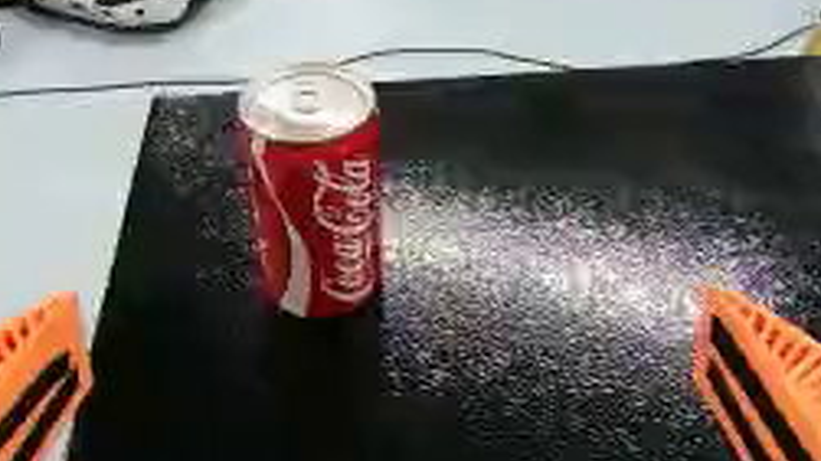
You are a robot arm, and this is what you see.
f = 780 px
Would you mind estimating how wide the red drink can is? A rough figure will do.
About 5cm.
